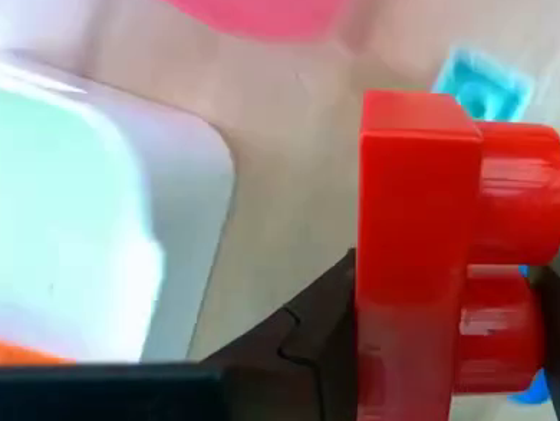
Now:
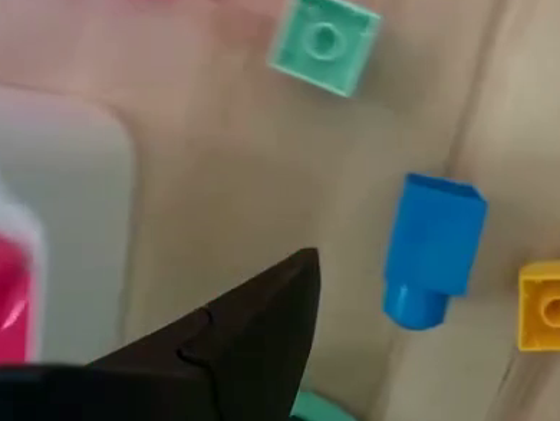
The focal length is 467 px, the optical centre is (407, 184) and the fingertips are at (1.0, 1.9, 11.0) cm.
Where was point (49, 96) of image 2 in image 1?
[172, 111]
